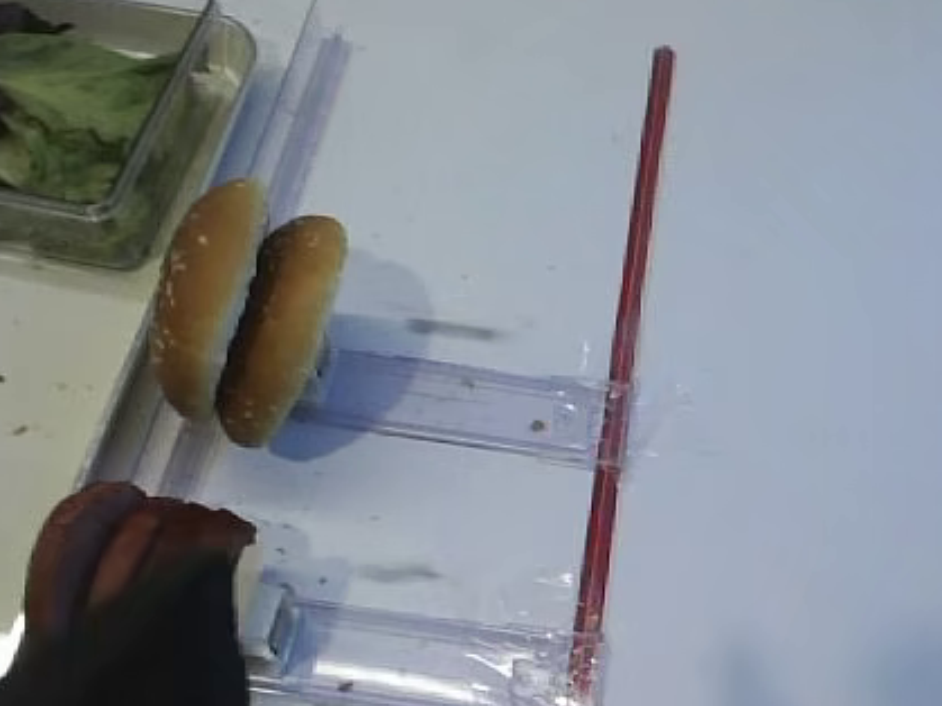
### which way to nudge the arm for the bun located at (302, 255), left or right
Left, I think.

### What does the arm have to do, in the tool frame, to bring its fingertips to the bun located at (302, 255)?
Shift 11.0 centimeters left, 4.6 centimeters down and 28.2 centimeters forward.

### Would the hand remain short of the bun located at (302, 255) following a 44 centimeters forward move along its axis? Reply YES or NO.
NO

